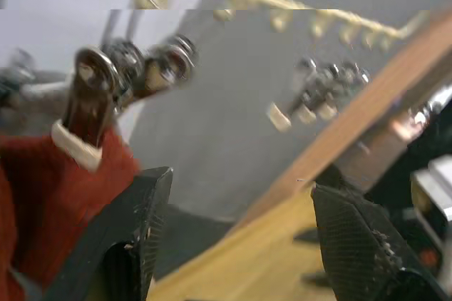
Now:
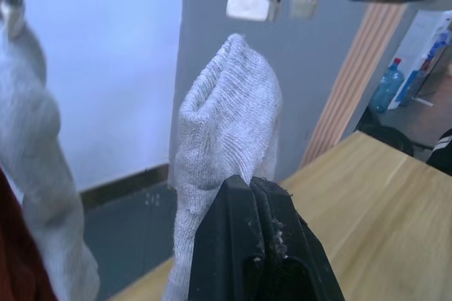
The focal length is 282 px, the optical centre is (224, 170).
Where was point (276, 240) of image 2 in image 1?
on the gripper
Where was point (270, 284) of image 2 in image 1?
on the gripper
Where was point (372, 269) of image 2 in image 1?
out of view
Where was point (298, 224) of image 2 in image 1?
on the gripper
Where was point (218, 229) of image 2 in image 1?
on the gripper
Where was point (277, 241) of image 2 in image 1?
on the gripper
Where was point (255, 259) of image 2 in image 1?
on the gripper
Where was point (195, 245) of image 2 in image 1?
on the gripper
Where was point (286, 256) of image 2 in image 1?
on the gripper
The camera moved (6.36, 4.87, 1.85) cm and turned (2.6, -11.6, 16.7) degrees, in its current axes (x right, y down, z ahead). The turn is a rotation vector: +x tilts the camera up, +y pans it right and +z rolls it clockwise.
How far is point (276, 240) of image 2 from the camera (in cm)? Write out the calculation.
Match in image 1: it moves with the camera, so can't triangulate
Estimated depth ≈ 6.6 cm
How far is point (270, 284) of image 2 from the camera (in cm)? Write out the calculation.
Match in image 1: it moves with the camera, so can't triangulate
Estimated depth ≈ 6.5 cm
